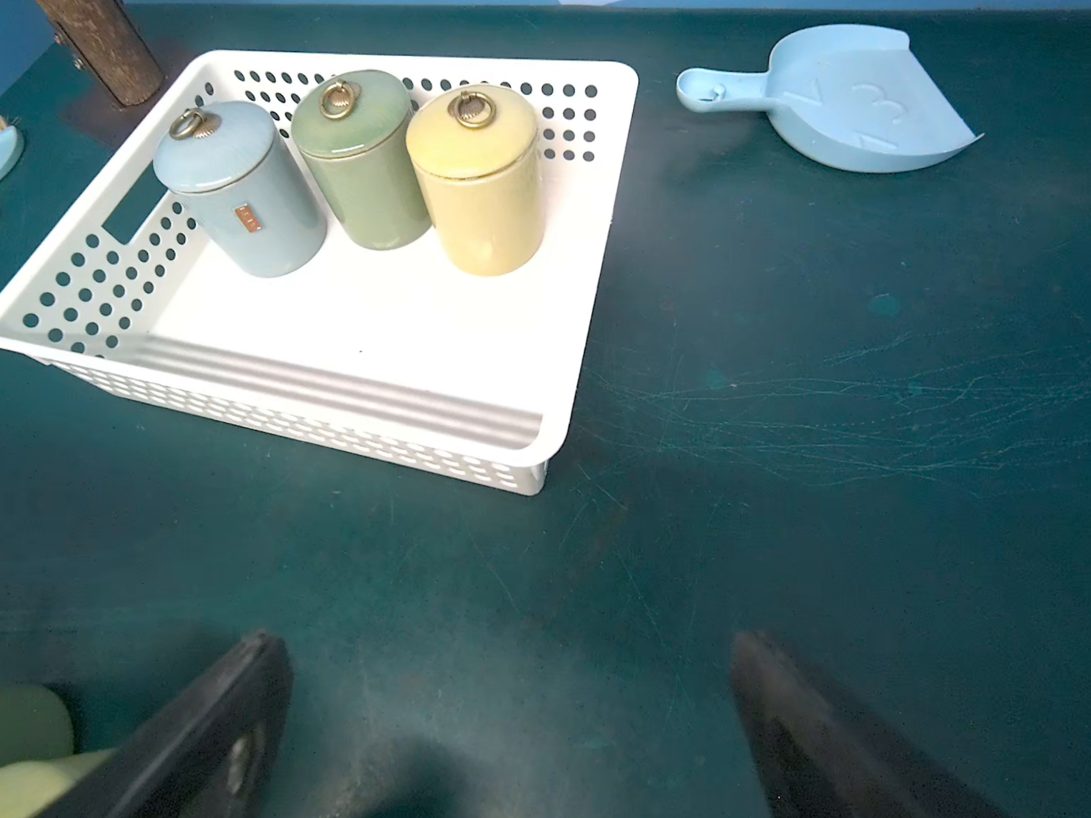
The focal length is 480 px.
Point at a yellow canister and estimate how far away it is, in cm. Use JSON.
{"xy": [474, 133], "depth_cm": 28.4}
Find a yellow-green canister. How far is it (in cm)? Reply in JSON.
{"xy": [351, 121], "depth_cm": 30.7}
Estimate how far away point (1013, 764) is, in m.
0.206
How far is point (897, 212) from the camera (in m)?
0.342
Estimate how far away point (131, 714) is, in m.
0.254
